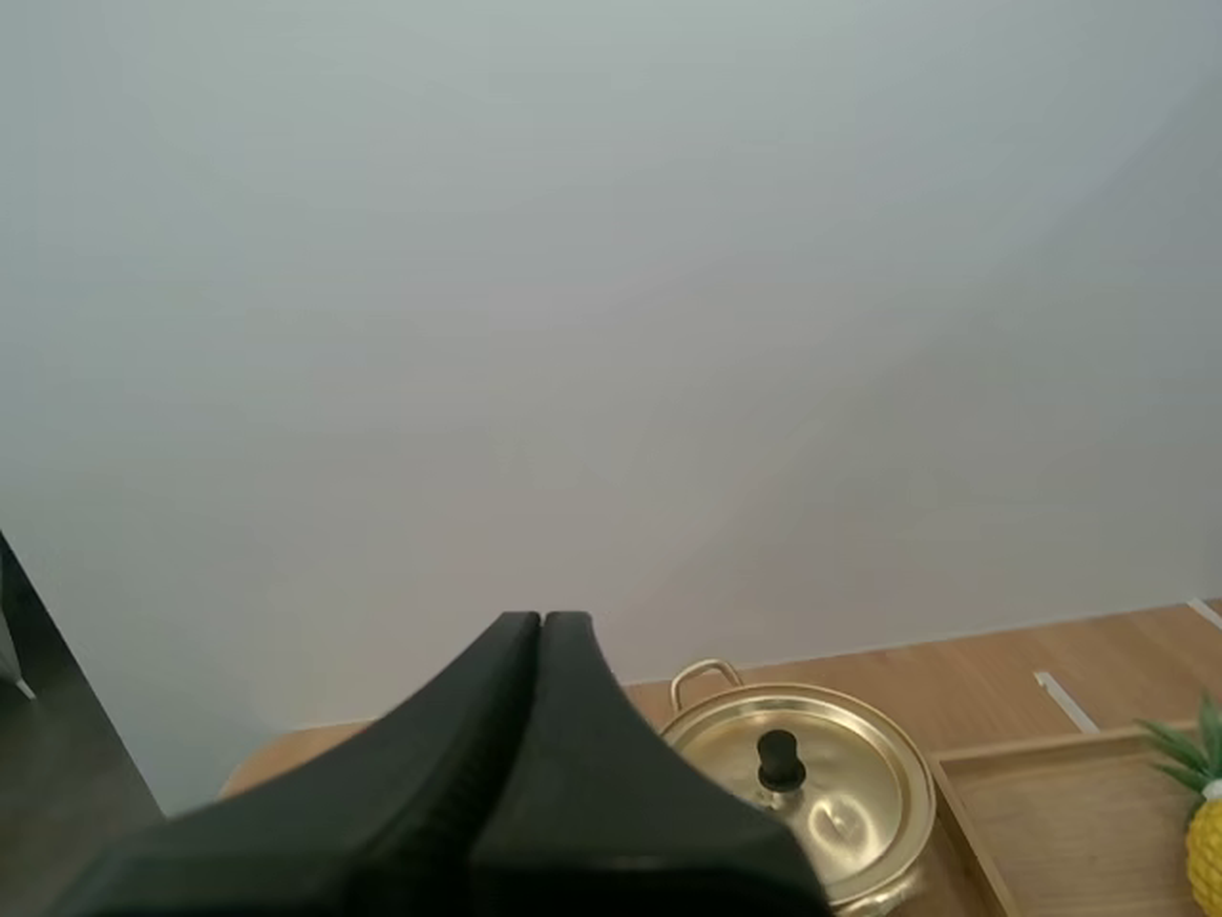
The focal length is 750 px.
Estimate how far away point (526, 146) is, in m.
0.482
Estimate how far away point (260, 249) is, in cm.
50.0
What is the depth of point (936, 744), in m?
0.535
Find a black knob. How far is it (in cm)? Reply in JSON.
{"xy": [783, 772], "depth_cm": 42.0}
